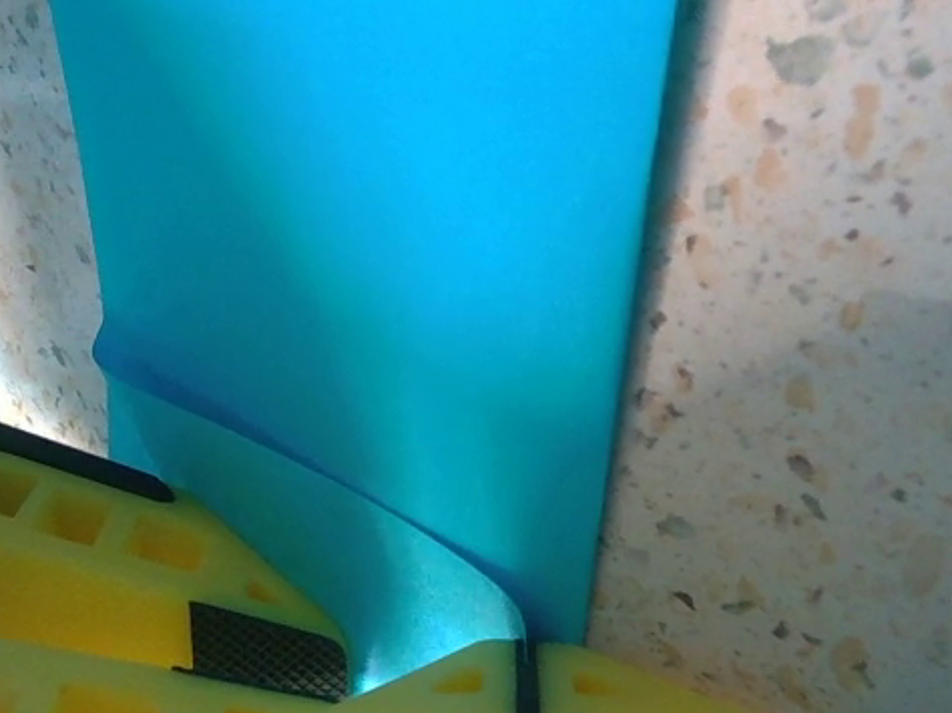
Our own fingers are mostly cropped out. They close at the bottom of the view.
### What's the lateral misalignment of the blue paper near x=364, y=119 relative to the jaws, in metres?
left: 0.017 m

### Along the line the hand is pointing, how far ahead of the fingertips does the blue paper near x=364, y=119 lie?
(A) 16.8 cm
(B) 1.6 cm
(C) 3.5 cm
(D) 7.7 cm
(B)

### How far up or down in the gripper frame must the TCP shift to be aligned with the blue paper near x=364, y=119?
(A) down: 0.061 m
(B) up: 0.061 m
(B)

